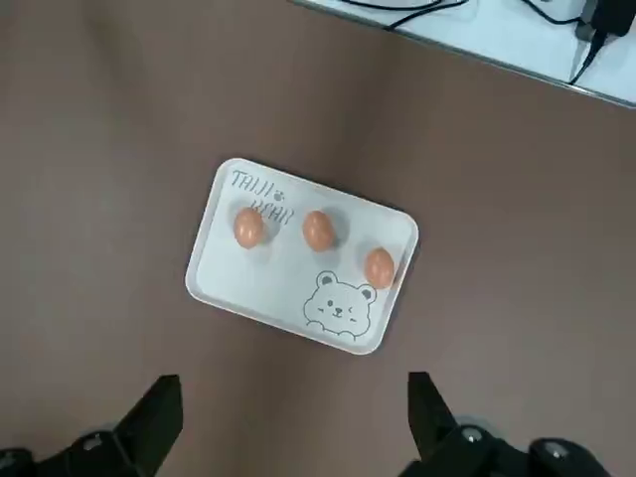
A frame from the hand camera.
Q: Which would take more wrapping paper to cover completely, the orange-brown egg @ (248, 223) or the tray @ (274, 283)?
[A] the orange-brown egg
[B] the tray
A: B
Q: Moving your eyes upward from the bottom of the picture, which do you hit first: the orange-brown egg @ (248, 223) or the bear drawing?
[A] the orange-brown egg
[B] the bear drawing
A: B
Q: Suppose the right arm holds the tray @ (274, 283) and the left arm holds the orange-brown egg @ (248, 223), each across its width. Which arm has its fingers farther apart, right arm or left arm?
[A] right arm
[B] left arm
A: A
